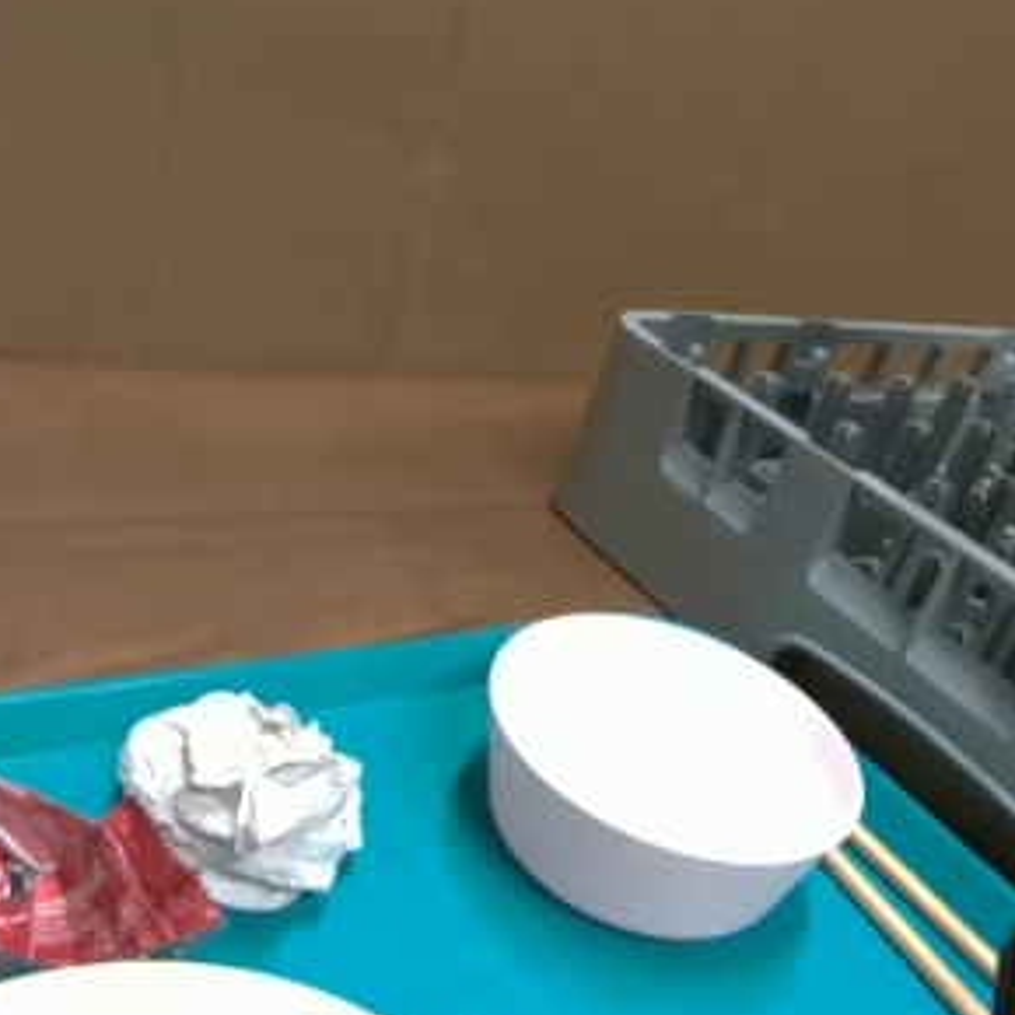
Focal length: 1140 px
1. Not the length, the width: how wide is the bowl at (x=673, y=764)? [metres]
0.117
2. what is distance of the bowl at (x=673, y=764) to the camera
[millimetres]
355
